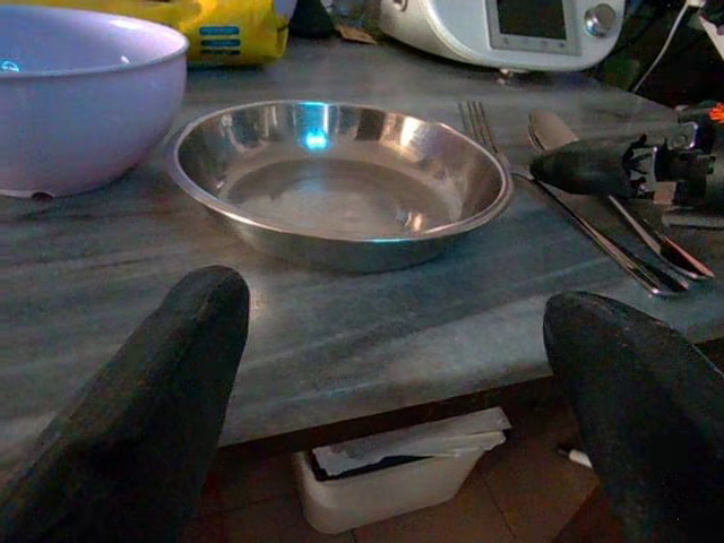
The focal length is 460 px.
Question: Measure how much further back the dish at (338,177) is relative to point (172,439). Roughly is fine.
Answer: 18 centimeters

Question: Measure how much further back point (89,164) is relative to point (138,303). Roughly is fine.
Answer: 3 centimeters

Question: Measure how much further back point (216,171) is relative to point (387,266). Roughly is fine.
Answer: 4 centimeters

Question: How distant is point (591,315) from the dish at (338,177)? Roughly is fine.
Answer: 18 centimeters

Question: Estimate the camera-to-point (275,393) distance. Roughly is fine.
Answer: 14 centimeters

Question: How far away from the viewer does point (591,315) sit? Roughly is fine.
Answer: 9 centimeters

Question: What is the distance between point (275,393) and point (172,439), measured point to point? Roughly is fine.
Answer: 7 centimeters

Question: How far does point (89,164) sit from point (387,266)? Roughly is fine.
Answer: 13 centimeters

